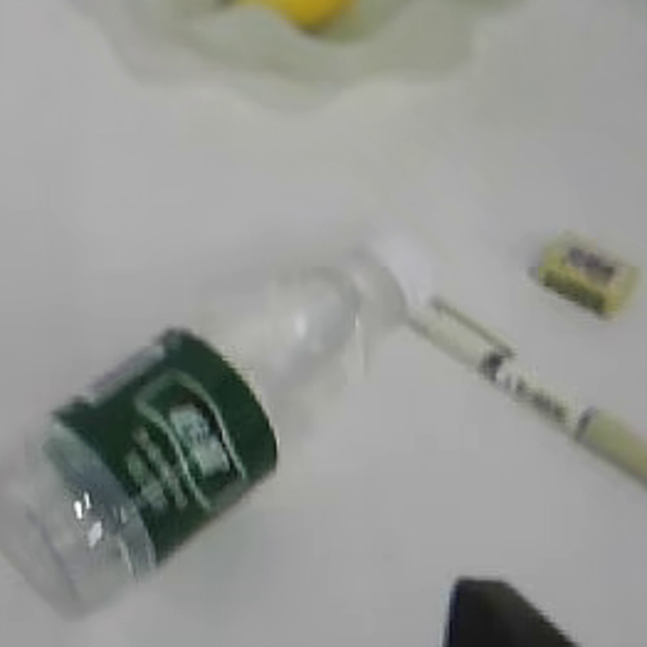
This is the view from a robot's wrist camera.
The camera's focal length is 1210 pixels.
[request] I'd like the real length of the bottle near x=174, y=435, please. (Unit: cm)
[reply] 17.7 cm
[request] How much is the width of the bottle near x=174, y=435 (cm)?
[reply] 5.6 cm
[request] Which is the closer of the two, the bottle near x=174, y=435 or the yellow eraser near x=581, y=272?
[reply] The bottle
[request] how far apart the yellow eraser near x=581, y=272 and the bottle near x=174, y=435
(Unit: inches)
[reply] 7.6 in
